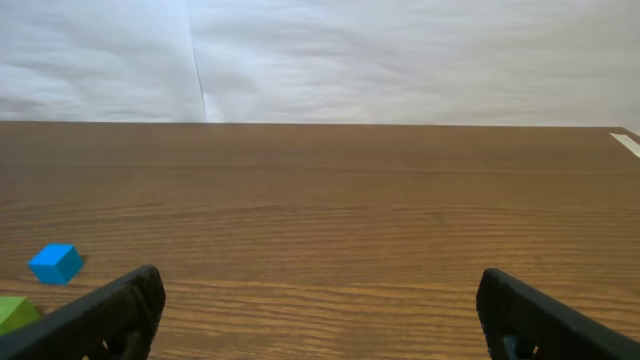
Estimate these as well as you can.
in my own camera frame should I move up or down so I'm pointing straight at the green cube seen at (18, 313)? Down.
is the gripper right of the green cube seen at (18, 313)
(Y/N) Y.
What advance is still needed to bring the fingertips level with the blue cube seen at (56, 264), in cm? About 15.0 cm.
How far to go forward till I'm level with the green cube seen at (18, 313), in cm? About 10.1 cm.
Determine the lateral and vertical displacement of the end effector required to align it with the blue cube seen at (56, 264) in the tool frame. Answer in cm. Left: 24.5 cm, down: 13.4 cm.
